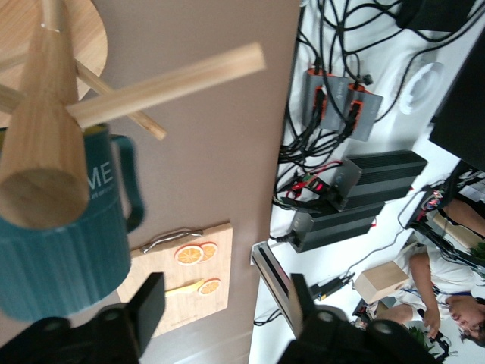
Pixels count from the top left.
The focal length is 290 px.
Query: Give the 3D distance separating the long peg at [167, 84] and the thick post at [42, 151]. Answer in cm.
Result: 5 centimetres
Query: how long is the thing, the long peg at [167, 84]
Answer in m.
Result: 0.08 metres
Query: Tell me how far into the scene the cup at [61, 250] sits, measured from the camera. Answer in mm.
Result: 146 millimetres
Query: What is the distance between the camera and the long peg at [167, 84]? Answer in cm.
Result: 11 centimetres
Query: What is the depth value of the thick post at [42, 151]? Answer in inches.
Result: 3 inches
